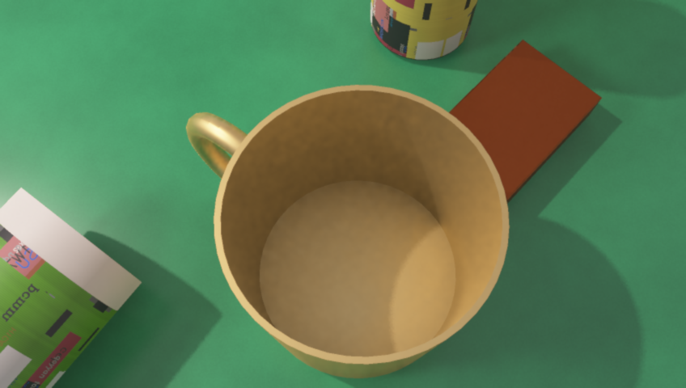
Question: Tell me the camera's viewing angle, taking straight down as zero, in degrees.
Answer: 21

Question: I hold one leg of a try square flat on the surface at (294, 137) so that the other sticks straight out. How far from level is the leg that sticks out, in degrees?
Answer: 2

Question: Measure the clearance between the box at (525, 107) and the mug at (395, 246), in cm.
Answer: 2

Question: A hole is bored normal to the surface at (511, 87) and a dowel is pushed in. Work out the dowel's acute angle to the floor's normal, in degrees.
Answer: 0

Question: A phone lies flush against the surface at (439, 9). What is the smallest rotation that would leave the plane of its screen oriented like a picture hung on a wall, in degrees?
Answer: 0

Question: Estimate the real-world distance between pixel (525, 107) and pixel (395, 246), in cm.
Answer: 9

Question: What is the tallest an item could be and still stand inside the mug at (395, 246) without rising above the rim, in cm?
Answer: 8

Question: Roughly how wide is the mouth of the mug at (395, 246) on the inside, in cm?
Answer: 9

